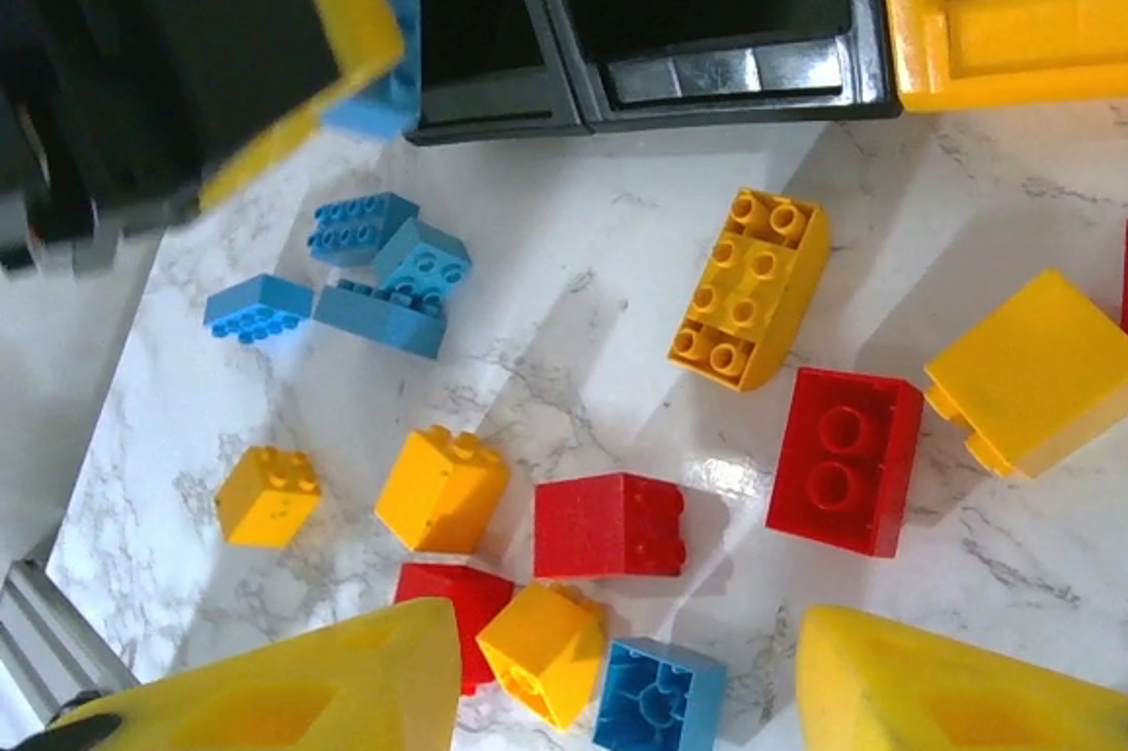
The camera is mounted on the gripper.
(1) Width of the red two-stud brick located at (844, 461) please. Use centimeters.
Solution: 3.6 centimeters
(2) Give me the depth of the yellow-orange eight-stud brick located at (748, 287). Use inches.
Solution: 9.7 inches
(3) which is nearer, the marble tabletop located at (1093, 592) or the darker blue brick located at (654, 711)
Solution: the marble tabletop
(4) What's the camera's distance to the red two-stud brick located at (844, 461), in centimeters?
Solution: 21.5 centimeters
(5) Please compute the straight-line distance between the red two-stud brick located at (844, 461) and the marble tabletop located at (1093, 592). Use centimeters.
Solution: 6.7 centimeters
